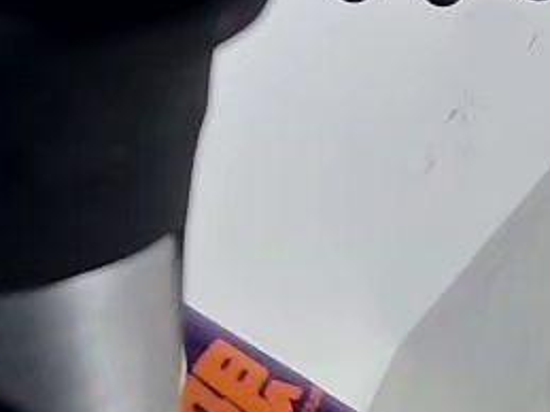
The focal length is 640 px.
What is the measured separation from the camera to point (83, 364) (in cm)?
7.3

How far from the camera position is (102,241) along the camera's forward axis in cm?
6.6

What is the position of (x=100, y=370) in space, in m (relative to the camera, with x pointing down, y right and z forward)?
(0.017, -0.018, 0.074)

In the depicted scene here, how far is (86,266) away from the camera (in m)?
0.067

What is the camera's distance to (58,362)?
0.072 m

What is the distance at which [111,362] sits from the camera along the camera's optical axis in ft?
0.244

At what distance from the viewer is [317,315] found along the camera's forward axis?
0.812m

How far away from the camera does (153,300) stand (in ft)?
0.243

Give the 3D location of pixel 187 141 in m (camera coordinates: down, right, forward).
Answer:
(-0.007, -0.009, 0.066)

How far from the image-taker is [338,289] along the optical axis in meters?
0.840

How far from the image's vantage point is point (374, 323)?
0.833m

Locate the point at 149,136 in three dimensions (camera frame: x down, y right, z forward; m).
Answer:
(-0.007, -0.012, 0.062)
